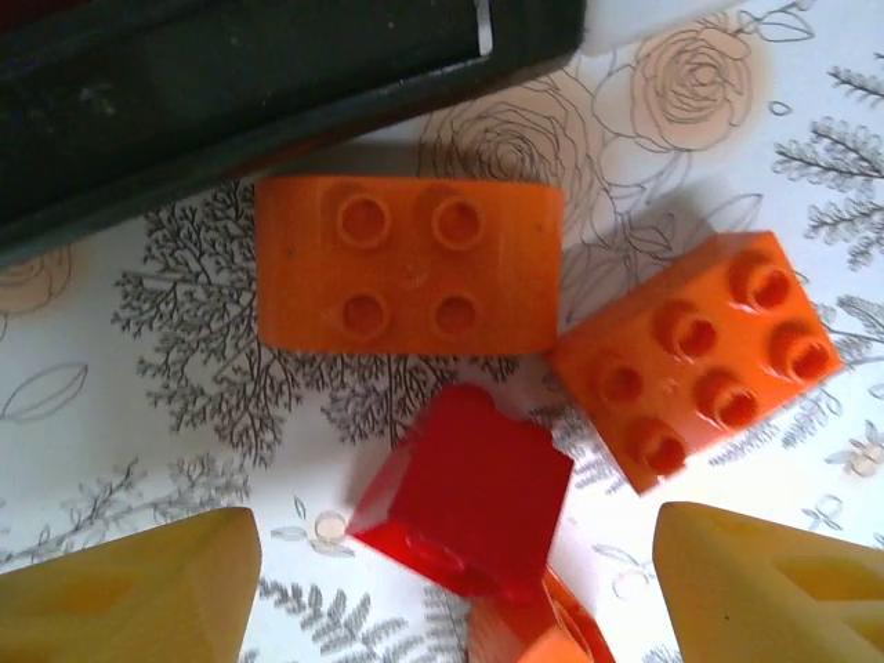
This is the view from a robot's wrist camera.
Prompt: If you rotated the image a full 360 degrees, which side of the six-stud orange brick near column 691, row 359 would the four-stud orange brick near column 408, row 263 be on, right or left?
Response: Left.

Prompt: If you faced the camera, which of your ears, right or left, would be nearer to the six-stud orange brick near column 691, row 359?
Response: Left.

